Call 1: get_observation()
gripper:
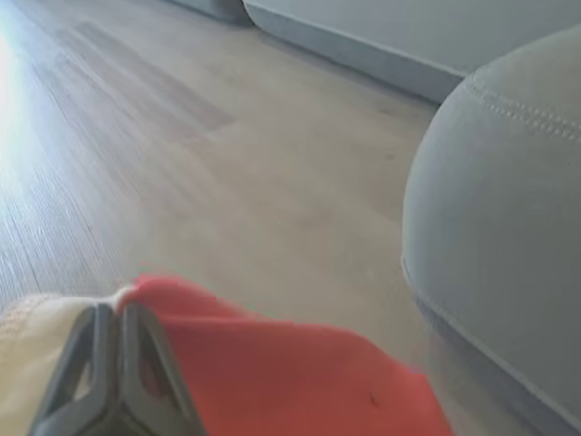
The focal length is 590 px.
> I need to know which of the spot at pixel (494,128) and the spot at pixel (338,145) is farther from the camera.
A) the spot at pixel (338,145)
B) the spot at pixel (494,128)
A
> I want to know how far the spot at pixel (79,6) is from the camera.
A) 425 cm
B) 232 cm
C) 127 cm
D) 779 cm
B
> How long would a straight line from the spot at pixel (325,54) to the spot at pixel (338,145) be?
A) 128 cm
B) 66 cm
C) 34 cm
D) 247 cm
C
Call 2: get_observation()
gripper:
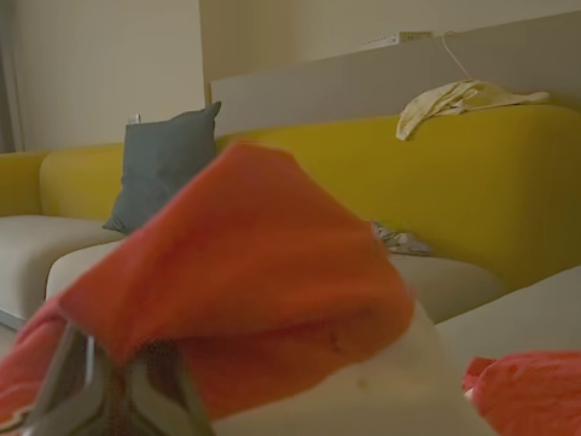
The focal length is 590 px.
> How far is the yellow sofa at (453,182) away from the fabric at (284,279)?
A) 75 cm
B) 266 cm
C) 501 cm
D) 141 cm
D
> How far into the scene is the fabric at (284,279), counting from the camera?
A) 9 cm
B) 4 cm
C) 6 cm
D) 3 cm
A
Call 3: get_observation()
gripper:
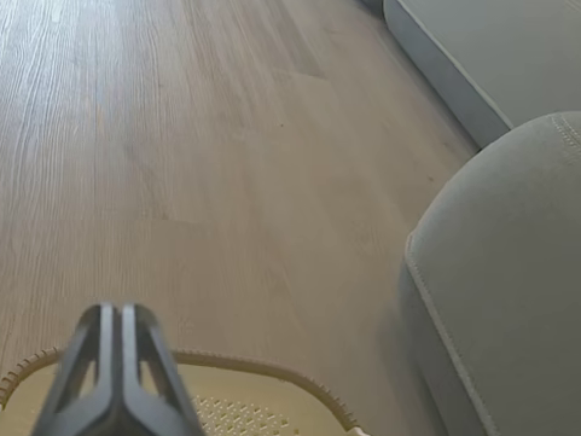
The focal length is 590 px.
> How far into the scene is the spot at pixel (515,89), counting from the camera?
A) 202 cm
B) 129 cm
B
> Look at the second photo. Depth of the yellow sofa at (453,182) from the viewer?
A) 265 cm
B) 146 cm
B
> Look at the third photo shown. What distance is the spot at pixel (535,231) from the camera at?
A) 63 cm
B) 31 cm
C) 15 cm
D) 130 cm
A
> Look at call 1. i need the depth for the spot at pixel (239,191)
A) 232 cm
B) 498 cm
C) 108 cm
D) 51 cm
C
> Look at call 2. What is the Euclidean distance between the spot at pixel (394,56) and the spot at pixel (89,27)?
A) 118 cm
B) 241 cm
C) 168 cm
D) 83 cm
C
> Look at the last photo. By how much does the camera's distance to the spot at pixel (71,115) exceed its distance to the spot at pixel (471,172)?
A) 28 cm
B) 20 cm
B
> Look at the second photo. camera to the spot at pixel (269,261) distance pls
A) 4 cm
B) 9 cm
B
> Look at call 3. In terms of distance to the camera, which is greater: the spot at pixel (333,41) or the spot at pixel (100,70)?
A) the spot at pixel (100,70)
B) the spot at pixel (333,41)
B
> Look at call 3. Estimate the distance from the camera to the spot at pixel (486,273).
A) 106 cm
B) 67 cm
B
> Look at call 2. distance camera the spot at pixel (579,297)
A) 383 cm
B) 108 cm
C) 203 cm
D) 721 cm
B
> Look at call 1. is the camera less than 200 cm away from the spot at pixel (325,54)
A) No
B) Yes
B
